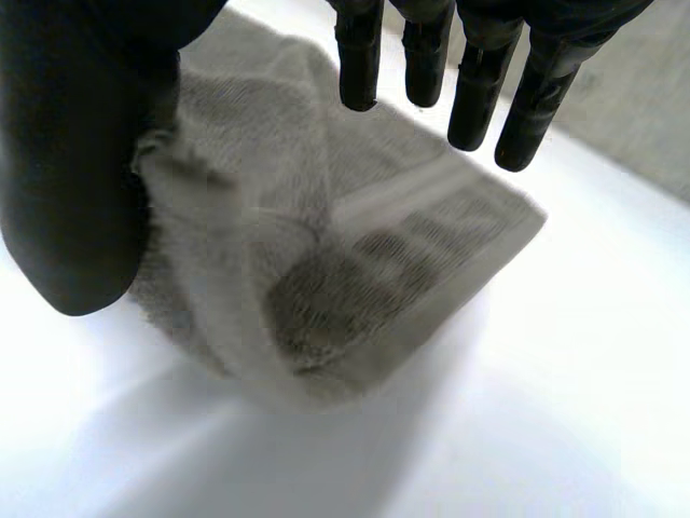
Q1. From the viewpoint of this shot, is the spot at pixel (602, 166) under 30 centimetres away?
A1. Nope.

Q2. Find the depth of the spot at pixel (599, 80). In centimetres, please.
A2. 58.9 centimetres.

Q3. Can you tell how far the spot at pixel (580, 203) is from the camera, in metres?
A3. 0.503 metres.

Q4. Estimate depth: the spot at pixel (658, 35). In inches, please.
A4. 21.1 inches.

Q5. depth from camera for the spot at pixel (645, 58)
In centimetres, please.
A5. 55.1 centimetres.

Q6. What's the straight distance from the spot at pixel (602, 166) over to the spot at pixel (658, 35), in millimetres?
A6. 170 millimetres.

